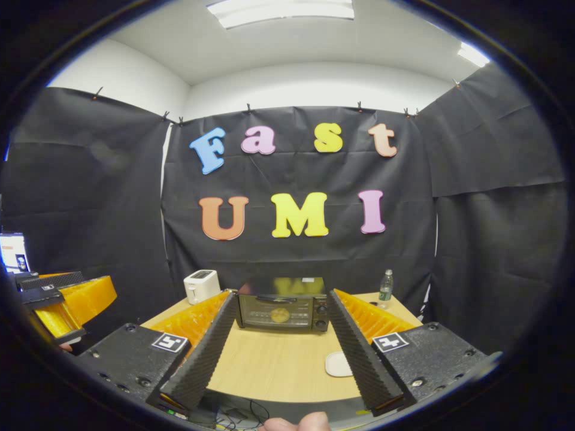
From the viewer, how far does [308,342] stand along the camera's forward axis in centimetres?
54.5

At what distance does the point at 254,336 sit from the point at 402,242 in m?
1.05

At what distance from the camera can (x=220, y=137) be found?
118.5 cm

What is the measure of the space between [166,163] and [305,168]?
0.97 metres

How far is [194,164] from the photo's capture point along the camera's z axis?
3.796 feet

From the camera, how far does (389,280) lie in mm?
729

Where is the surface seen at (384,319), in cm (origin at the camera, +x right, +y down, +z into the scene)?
(5.9, 7.0, 8.8)

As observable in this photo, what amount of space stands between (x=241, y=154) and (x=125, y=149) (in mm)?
809

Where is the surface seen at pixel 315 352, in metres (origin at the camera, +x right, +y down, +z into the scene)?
(0.100, 0.520, 0.479)

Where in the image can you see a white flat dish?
(338,363)

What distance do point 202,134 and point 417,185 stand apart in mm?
1565

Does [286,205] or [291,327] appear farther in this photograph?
[286,205]

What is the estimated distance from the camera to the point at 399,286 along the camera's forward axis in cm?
102.6

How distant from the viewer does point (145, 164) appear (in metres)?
0.92

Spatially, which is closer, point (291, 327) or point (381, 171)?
point (291, 327)

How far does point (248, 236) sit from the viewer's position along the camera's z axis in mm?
1172

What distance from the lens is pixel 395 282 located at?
3.401 ft

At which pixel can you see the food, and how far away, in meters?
(280, 313), 0.614 meters
